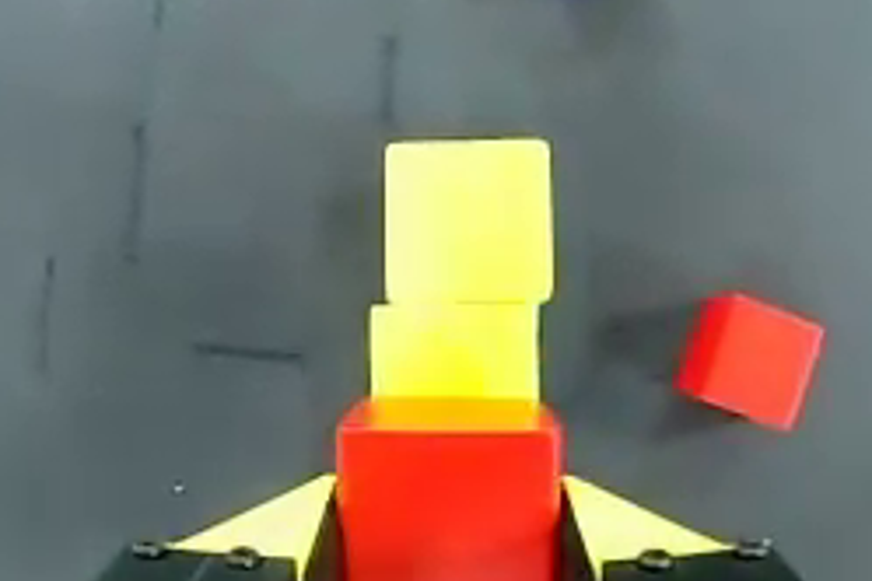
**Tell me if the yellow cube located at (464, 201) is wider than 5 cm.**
No.

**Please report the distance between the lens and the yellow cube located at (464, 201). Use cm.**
Around 14 cm.

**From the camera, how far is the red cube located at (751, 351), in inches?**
Around 7 in.

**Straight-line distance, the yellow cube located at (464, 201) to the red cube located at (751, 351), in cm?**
Around 10 cm.

